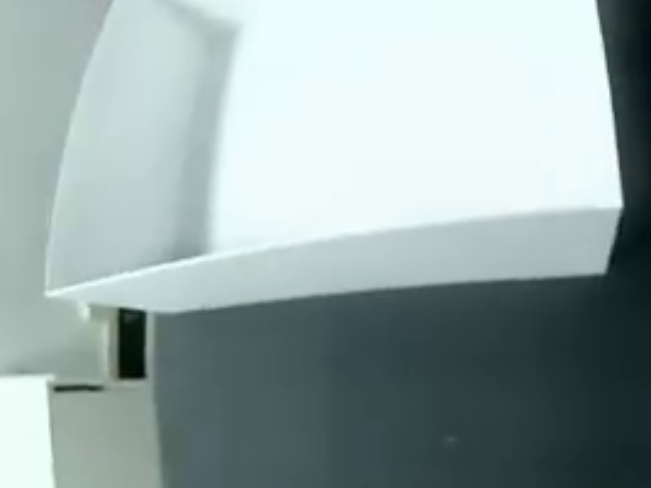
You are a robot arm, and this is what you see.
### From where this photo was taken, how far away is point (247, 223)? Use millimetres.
about 444 mm

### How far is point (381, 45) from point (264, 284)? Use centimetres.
about 23 cm

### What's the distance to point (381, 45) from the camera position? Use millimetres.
about 428 mm

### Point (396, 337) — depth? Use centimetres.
about 36 cm

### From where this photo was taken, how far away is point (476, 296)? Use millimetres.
about 338 mm

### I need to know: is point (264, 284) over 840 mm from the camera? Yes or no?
no

